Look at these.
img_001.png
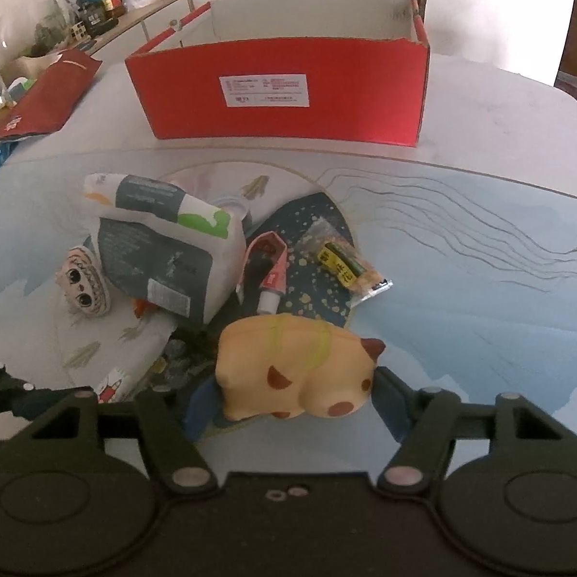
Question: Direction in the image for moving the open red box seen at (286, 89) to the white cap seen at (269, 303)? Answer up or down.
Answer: down

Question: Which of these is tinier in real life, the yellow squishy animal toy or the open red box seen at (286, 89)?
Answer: the yellow squishy animal toy

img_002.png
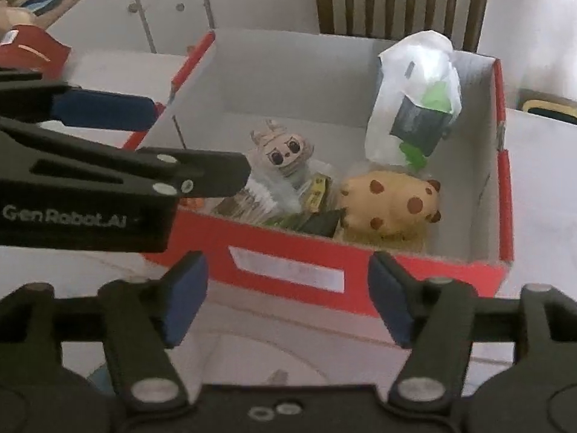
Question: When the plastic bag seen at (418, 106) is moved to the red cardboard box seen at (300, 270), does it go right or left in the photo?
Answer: left

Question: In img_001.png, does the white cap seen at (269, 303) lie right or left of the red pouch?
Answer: right

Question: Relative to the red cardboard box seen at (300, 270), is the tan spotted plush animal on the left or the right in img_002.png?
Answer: right

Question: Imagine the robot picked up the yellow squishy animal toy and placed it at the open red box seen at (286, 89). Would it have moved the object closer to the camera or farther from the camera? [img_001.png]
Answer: farther

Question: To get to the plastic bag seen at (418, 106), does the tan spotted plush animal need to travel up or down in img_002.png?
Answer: up

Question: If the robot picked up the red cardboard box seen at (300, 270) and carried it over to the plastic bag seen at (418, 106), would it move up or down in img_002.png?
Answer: up

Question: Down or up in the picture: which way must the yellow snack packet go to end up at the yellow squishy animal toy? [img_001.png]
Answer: down

